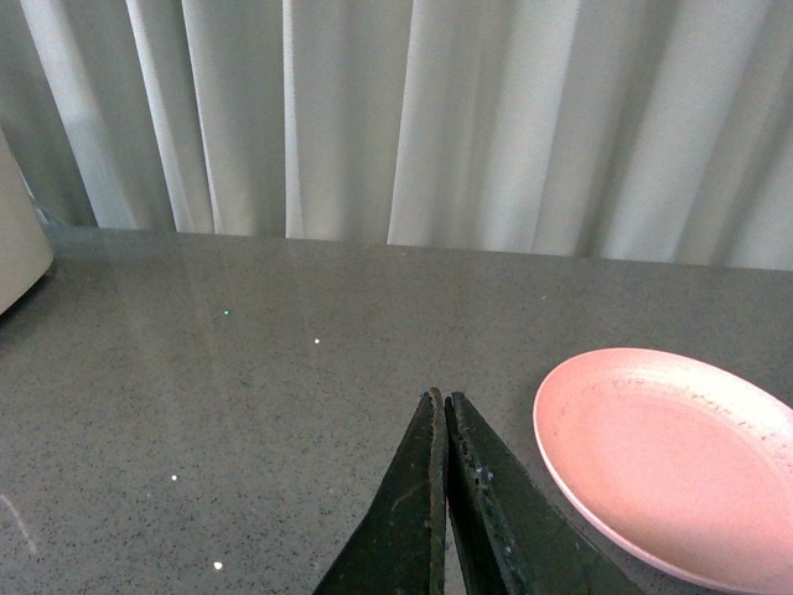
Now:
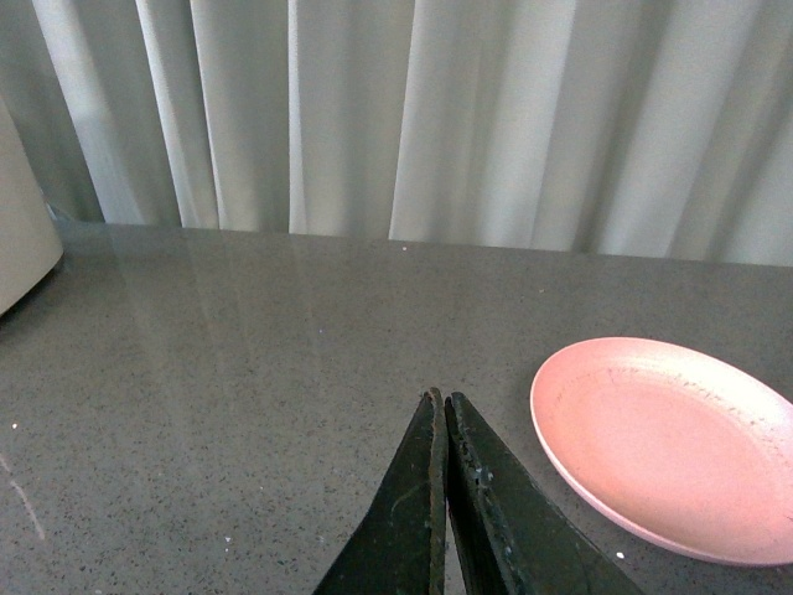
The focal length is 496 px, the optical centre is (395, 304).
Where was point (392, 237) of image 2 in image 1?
[390, 242]
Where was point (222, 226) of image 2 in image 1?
[217, 230]
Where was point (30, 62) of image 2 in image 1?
[18, 63]
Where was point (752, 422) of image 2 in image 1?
[763, 437]
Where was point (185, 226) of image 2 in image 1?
[179, 230]
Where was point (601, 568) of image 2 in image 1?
on the gripper
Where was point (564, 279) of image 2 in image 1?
[566, 285]
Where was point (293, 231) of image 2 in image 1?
[289, 235]
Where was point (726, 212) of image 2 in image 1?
[732, 216]
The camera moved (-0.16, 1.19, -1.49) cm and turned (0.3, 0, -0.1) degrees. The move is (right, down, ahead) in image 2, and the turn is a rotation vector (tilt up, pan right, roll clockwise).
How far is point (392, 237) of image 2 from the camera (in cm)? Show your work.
Same point in image 1: (390, 242)
Lens distortion: small
Corrected for the turn = (390, 242) rotated by (-0.3, 0, 0.1) degrees = (390, 245)
Shift in y = 245 - 237 = 8 px, too small to triangulate
Estimated depth ~ 74.4 cm
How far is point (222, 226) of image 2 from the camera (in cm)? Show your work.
Same point in image 1: (217, 230)
Lens distortion: small
Corrected for the turn = (217, 230) rotated by (-0.3, 0, 0.1) degrees = (217, 232)
Shift in y = 232 - 226 = 6 px, too small to triangulate
Estimated depth ~ 76.2 cm
